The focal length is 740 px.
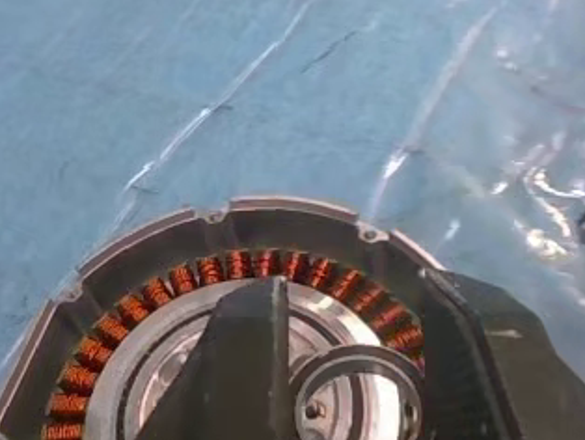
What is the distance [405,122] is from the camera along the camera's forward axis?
22.1 centimetres

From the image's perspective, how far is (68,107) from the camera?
243 mm

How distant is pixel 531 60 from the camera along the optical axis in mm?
233

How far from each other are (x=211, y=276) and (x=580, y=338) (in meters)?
0.086

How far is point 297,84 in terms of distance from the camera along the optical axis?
239mm

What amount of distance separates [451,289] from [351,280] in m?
0.061

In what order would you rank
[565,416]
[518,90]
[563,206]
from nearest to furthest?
[565,416]
[563,206]
[518,90]

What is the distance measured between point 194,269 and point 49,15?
16.3cm

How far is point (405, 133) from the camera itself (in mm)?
218

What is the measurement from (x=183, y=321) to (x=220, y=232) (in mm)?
23

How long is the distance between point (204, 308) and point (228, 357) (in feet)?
0.244

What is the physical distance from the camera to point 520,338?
77 millimetres

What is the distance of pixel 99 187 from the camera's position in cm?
21.7

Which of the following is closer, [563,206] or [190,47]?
[563,206]

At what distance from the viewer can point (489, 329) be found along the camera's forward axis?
7.8cm

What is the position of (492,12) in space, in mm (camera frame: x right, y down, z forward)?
(67, -69, 251)

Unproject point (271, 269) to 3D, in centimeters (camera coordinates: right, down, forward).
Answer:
(-0.5, 1.1, 15.4)

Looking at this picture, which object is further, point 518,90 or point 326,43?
point 326,43

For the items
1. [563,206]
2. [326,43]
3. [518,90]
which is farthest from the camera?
[326,43]

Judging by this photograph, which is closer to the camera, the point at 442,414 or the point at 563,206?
the point at 442,414

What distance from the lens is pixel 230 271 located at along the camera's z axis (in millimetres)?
156

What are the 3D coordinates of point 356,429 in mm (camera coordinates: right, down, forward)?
(11, 35, 122)

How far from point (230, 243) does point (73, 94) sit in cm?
11.4
